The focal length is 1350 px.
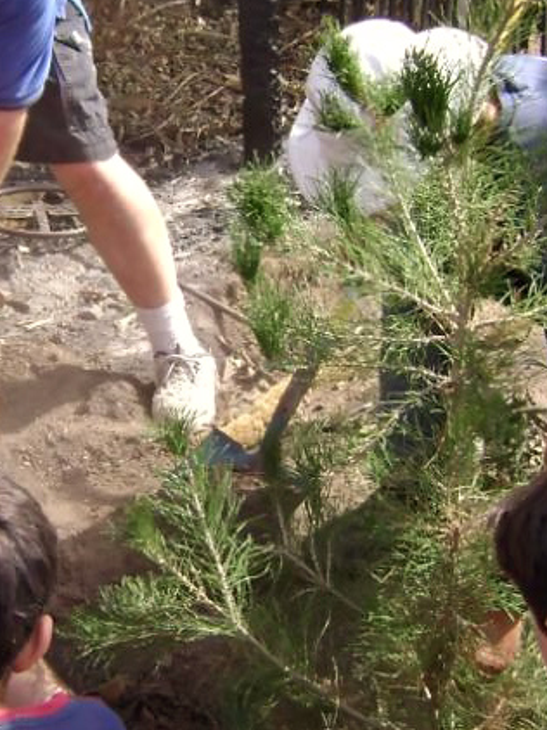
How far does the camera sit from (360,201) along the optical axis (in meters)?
2.00

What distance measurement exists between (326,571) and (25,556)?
801 millimetres

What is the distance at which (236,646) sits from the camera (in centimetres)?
220

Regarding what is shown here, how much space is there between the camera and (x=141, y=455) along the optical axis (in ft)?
10.9

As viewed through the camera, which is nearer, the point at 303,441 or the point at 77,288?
the point at 303,441

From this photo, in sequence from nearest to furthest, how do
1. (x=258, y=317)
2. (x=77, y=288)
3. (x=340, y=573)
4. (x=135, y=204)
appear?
(x=258, y=317)
(x=340, y=573)
(x=135, y=204)
(x=77, y=288)

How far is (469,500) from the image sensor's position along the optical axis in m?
1.98

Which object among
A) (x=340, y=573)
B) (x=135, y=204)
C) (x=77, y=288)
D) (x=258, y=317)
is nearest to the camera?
(x=258, y=317)

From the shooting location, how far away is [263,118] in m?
4.26

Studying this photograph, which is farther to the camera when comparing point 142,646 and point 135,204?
point 135,204

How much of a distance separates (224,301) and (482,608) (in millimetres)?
1979

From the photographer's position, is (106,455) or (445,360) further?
(106,455)

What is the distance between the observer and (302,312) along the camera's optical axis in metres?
1.95

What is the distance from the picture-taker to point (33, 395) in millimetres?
3529

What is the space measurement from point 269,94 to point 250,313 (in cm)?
245

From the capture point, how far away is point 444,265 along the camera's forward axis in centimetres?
192

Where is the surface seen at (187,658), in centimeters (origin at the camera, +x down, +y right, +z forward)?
(61, -18, 284)

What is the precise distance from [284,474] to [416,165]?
0.57 meters

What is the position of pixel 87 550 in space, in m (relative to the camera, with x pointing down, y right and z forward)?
(0.42, -0.42, 3.02)

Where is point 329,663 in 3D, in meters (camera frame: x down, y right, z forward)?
(0.54, 0.10, 2.45)

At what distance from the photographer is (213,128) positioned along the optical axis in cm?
483

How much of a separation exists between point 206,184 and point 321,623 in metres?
2.43

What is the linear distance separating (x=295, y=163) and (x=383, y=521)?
61 cm
